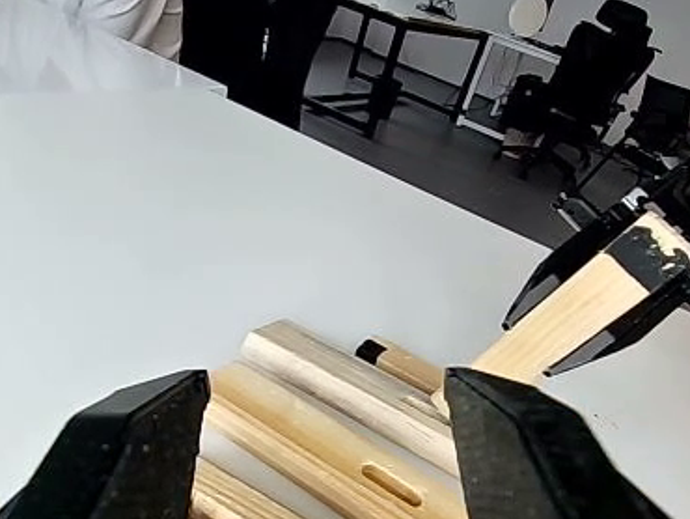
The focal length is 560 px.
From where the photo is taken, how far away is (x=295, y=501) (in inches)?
9.35

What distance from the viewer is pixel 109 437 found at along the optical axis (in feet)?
0.213

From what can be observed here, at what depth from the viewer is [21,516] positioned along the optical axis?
5.4 centimetres

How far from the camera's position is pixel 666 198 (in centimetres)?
26.3

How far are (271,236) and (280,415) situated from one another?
238 mm

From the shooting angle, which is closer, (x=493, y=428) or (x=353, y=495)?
(x=493, y=428)

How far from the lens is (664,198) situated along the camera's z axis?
0.867 ft

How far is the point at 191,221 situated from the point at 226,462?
0.260 meters

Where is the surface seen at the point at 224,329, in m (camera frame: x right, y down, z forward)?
(-0.076, 0.044, 0.351)

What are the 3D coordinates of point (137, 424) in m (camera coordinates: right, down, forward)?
(-0.027, 0.021, 0.069)

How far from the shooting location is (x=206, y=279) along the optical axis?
39.5 centimetres

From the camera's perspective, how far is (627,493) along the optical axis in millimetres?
60

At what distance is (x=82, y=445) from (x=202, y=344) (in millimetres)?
275

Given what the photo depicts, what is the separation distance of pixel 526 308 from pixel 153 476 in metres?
0.234

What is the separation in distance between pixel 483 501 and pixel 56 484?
57 millimetres

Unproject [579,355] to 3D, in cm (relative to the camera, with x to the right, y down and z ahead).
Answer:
(10.7, 4.5, 26.4)

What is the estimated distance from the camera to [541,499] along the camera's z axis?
0.061m

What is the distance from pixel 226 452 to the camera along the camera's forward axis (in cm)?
25.1

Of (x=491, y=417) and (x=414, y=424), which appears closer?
(x=491, y=417)

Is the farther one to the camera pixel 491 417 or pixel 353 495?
pixel 353 495
